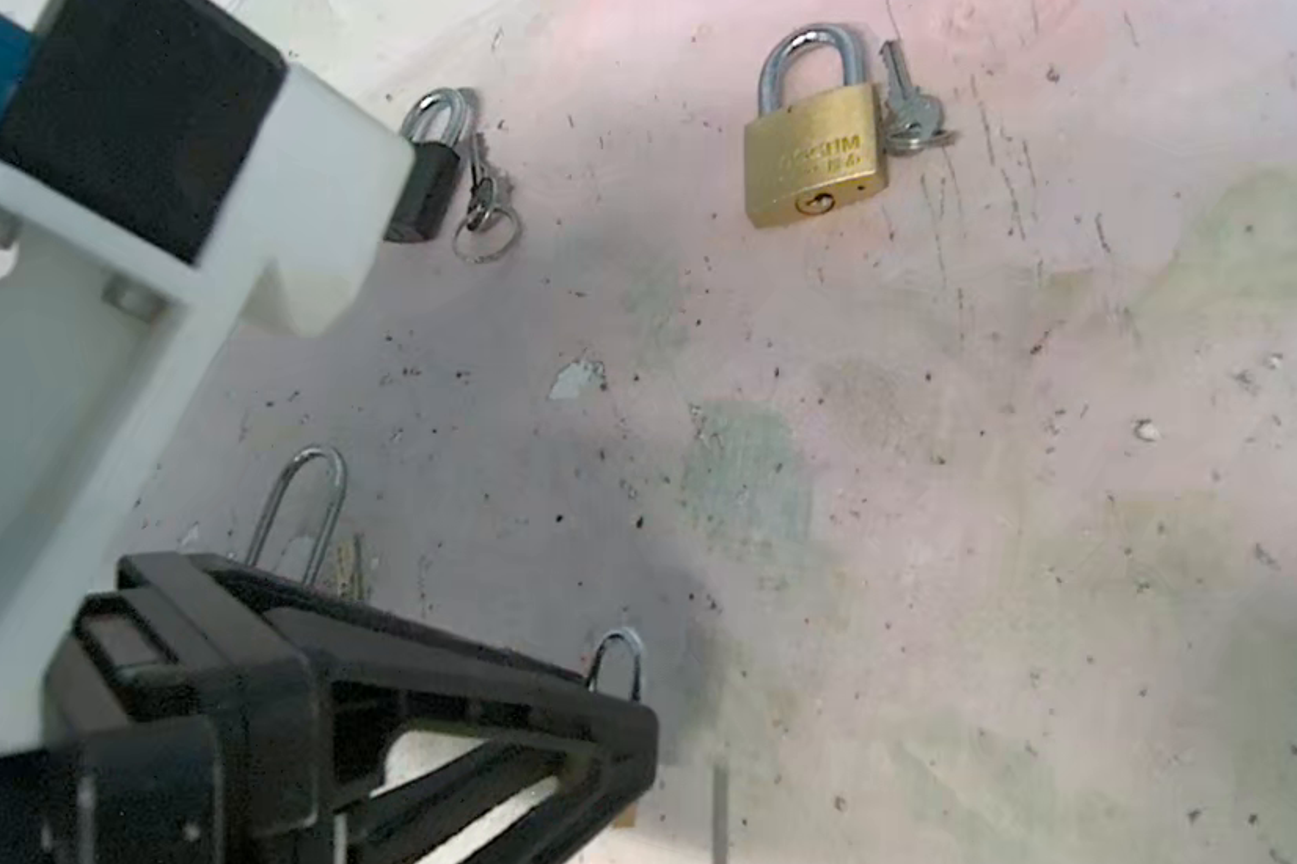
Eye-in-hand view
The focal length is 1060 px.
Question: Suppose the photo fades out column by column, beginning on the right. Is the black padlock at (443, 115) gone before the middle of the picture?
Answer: no

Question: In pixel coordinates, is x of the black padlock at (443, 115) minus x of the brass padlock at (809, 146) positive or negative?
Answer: negative

